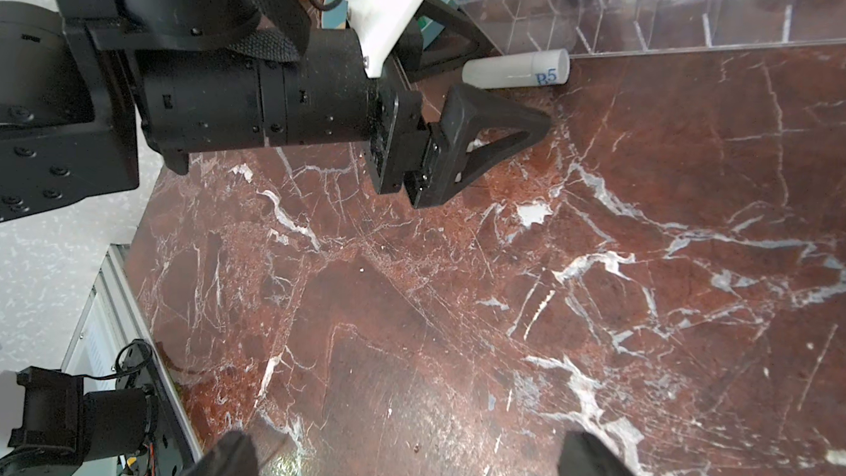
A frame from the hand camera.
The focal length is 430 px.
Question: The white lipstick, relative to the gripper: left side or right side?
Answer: Right

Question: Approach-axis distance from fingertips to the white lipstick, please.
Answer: Approximately 211 millimetres

